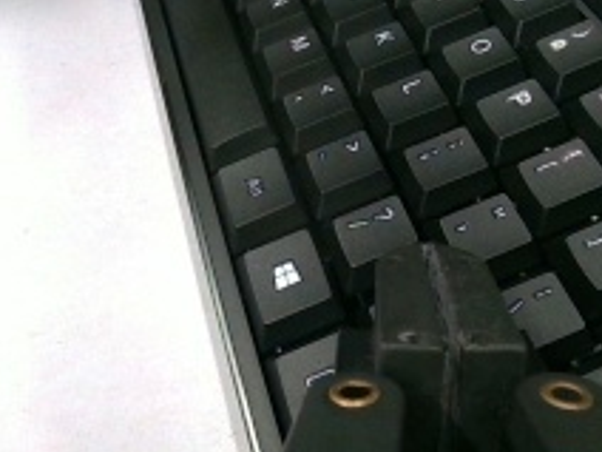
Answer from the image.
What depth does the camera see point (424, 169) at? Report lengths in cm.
12.5 cm.
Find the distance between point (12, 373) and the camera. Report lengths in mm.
147 mm.
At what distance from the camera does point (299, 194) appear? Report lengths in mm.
136 mm.
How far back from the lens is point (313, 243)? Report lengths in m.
0.124 m.
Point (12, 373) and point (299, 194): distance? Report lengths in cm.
7.8 cm.
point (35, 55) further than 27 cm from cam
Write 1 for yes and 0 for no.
0
